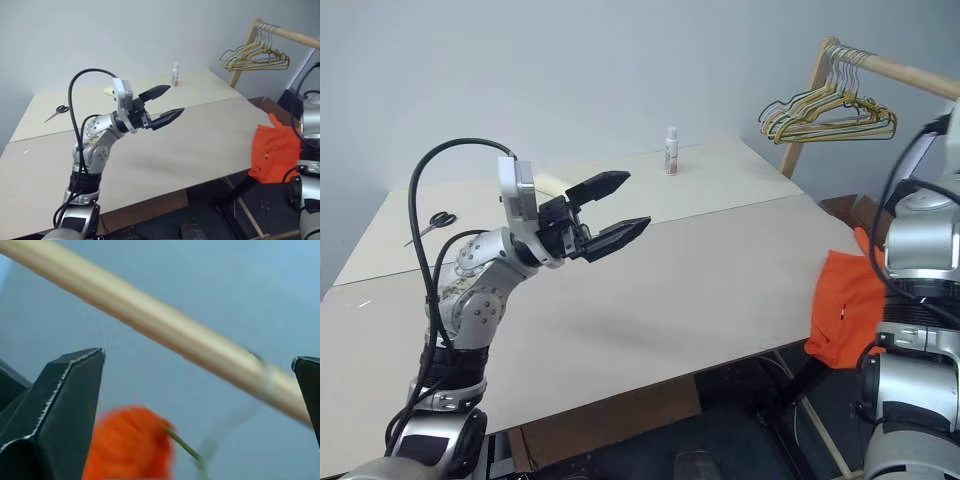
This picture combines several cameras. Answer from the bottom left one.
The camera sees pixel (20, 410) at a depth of 0.067 m.
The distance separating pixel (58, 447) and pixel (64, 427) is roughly 0.005 m.
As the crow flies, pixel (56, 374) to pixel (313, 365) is 0.074 m.
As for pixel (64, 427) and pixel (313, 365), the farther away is pixel (313, 365).
